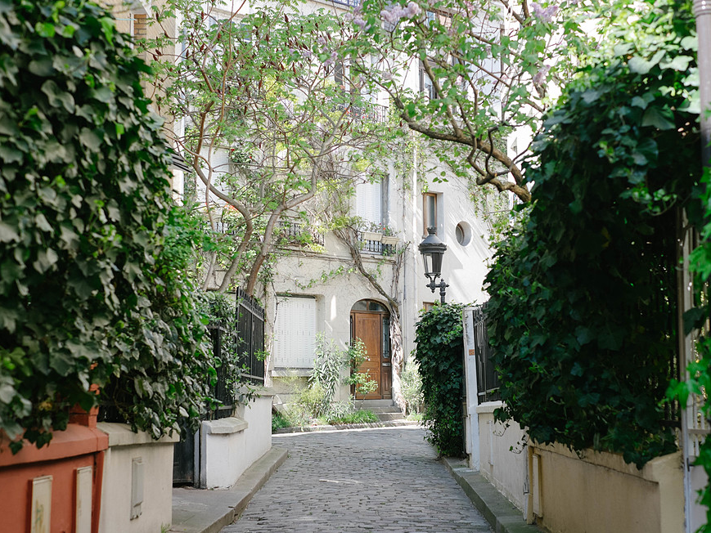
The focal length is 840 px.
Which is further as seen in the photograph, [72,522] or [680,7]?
[72,522]

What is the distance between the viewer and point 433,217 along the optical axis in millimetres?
30061

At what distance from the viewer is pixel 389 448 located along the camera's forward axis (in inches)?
719

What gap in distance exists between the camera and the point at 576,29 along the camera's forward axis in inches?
398

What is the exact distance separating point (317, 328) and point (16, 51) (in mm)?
23462

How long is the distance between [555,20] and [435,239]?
4.90 m

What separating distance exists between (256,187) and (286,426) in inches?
258

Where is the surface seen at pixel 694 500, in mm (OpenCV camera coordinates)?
(1917, 1327, 4730)

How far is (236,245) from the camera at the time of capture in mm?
18473

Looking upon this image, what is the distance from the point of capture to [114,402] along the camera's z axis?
6.55m

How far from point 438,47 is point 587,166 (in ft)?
24.9

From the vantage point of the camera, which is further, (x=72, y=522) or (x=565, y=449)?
(x=565, y=449)

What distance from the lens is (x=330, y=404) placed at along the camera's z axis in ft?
79.8

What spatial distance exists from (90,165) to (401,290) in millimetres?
24632

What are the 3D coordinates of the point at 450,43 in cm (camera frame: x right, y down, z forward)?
(132, -311, 1168)

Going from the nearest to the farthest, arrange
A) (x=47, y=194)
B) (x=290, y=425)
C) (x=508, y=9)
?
(x=47, y=194)
(x=508, y=9)
(x=290, y=425)

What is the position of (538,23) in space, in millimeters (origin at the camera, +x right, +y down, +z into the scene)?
(2404, -3192, 10987)

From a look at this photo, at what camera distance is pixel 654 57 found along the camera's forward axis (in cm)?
418

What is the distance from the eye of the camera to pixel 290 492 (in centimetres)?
1185

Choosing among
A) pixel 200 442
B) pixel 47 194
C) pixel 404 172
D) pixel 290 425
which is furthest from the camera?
pixel 404 172

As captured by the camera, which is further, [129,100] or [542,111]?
[542,111]

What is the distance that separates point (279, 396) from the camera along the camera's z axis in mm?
24464

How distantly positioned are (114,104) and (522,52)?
316 inches
